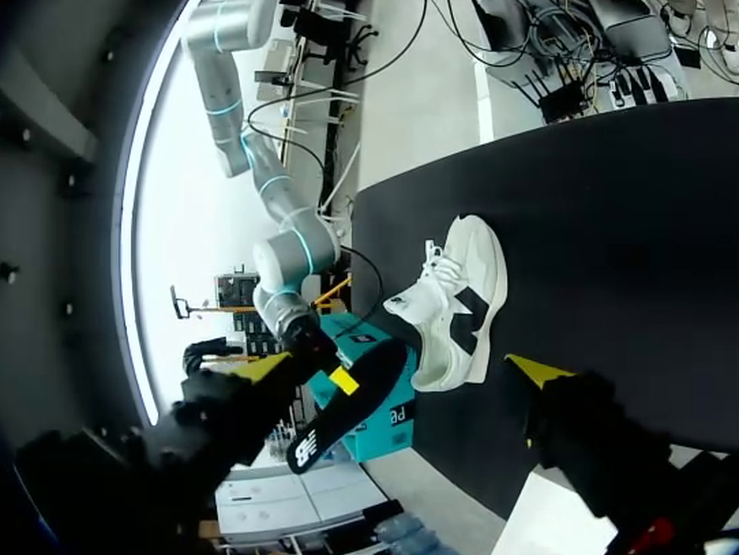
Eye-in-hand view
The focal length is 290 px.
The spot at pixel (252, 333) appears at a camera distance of 2.83m.
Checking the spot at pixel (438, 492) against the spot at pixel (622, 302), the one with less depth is the spot at pixel (622, 302).
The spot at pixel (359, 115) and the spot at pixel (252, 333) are 2.58m apart.
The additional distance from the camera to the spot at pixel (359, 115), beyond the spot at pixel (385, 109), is 0.49m.
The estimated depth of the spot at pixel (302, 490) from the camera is 2.58m.
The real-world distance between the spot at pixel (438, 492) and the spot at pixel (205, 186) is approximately 3.81m.
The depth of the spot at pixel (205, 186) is 2.82m.
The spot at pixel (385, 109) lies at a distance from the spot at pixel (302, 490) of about 4.07m.
